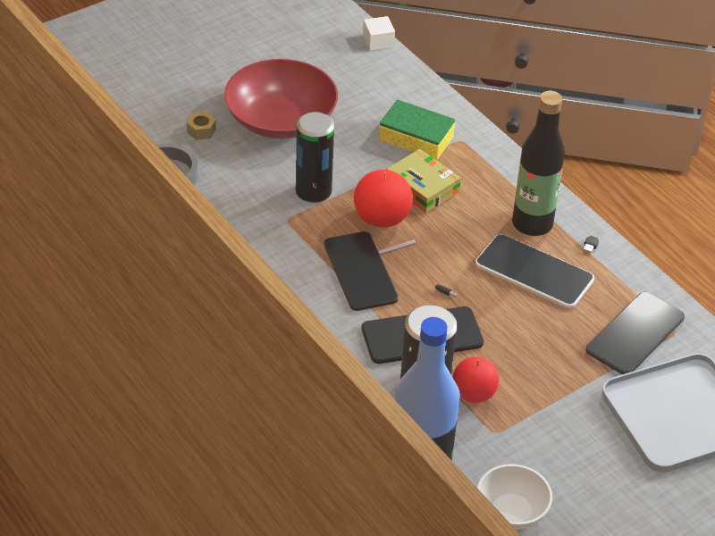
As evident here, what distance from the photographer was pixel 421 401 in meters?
2.021

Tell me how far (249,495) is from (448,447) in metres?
0.243

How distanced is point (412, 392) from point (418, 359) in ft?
0.144

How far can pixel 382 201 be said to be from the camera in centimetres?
246.7

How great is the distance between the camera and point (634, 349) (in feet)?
7.742

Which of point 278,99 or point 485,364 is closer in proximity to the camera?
point 485,364

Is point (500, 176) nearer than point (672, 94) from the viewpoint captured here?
Yes

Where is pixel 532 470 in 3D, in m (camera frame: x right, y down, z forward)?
(0.216, 0.250, 2.173)

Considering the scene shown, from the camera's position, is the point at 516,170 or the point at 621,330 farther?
the point at 516,170

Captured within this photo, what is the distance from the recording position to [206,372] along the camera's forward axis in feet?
6.529

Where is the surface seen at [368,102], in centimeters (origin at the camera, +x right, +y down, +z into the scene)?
(1.7, -25.7, 272.1)

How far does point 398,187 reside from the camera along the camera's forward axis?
2.477 m

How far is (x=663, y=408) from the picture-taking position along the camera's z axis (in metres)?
2.295

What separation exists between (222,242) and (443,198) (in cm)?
81.0

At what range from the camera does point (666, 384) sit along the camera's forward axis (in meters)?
2.325

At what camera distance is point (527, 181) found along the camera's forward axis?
8.062ft

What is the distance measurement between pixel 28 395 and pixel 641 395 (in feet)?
3.121
